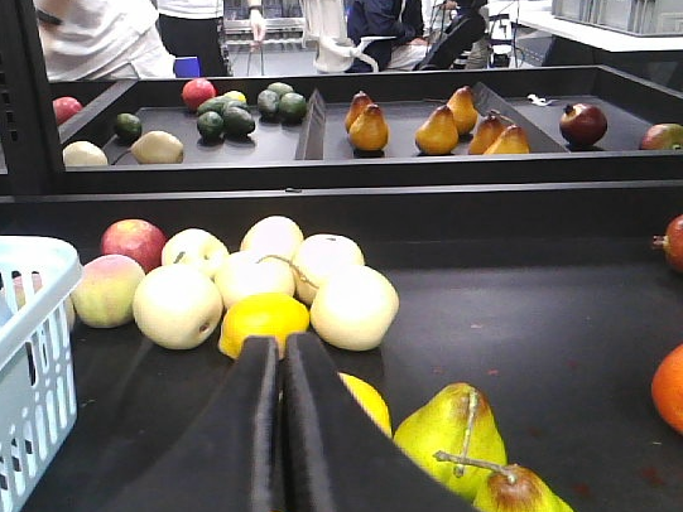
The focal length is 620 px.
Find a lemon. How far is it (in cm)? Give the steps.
Position in the image: (274, 314)
Edge pixels: (220, 326), (308, 324)
Apparent span = sqrt((308 - 220)^2 + (326 - 324)^2) = 88 px
Physical span ≈ 8.2 cm
Depth = focal length * physical span / apparent span = 620 * 8.2 / 88 = 57.8 cm
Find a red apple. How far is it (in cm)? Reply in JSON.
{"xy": [136, 238], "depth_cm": 72.7}
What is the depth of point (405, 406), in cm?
53.3
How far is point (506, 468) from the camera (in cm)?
34.9
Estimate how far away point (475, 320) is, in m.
0.652
